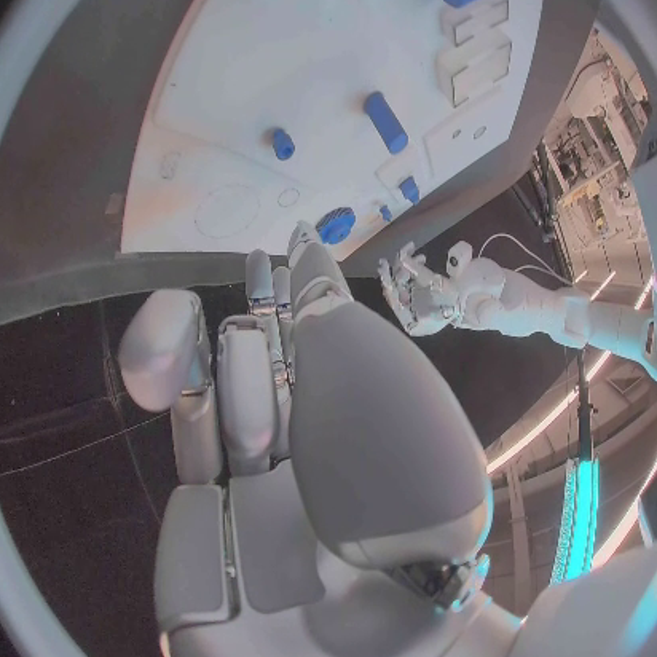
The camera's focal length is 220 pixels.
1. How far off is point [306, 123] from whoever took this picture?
about 13.4cm
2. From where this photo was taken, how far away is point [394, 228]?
about 44.4cm
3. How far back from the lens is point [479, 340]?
about 77.5cm
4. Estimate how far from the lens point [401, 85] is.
about 12.6cm
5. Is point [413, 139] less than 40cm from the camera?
yep
